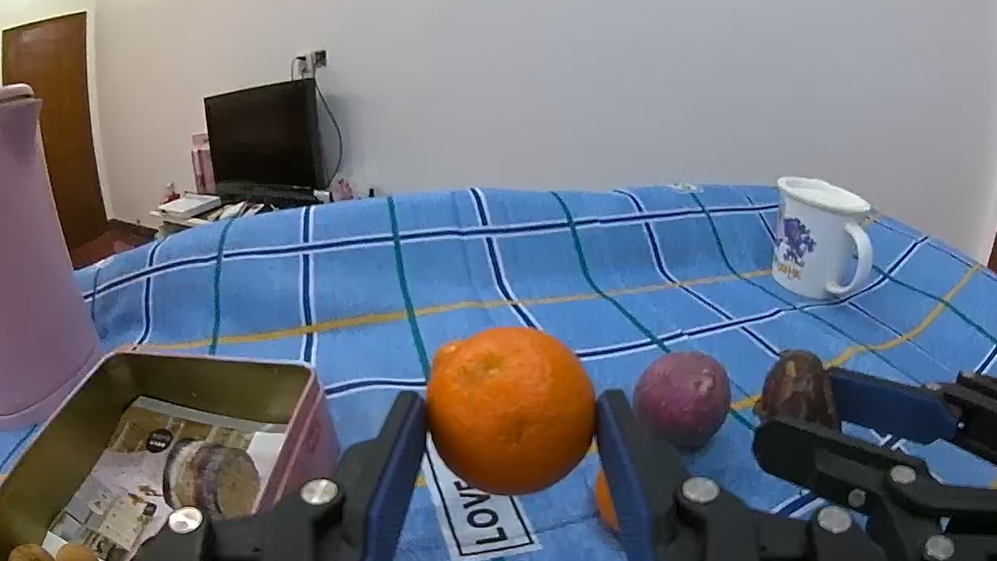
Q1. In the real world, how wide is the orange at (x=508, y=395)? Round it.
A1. 4 cm.

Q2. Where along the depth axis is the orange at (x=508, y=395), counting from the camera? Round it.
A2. 11 cm.

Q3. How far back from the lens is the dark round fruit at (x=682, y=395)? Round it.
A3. 20 cm.

